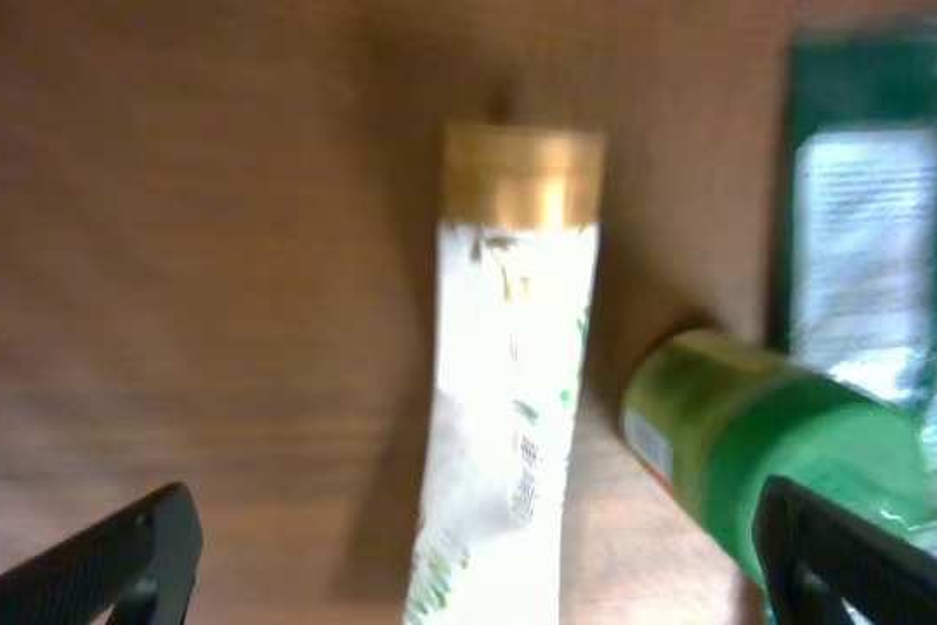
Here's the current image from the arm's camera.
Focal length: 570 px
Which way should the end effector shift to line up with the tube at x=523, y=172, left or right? Right
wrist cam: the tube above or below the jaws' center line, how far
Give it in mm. Up: 38 mm
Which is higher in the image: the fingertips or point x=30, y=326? Point x=30, y=326
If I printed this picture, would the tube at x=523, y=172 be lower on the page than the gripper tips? No
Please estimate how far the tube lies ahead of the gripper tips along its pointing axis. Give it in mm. 90 mm
